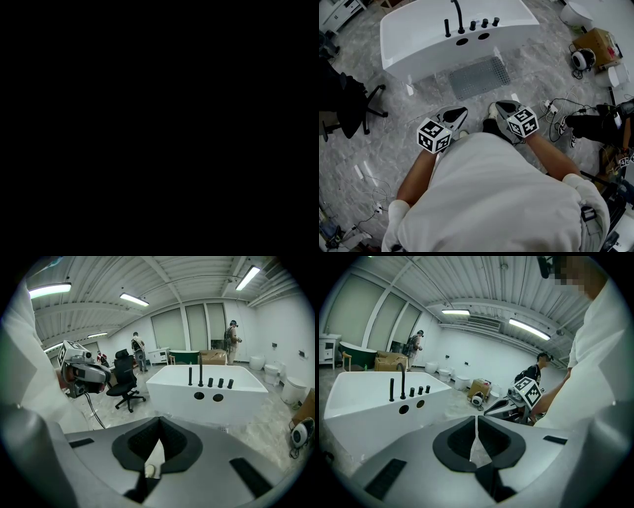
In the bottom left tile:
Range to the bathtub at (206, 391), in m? roughly 0.665 m
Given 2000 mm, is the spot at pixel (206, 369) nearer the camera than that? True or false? true
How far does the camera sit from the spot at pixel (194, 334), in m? roughly 2.843 m
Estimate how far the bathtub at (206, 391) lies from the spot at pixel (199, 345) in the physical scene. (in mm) roughly 3242 mm
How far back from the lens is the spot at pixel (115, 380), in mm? roughly 1658 mm
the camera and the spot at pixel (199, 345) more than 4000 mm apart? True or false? false
